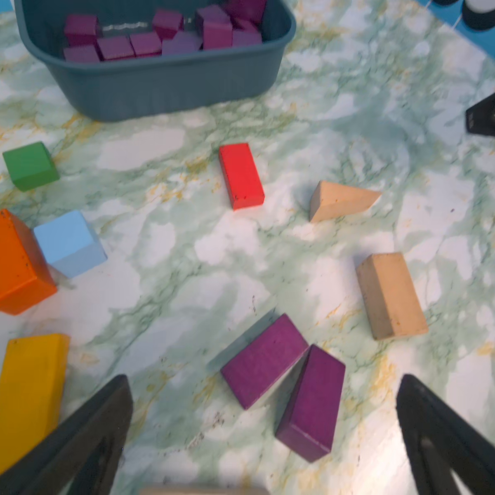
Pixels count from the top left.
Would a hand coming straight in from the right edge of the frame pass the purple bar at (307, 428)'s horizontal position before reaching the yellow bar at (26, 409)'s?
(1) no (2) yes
2
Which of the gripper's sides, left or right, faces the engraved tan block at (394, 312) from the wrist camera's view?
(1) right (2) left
1
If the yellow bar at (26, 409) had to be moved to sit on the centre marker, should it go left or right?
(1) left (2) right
2
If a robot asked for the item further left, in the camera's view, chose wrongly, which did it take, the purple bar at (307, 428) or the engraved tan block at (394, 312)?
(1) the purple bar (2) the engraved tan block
2
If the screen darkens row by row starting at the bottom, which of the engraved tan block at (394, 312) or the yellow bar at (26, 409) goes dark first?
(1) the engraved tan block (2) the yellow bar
2
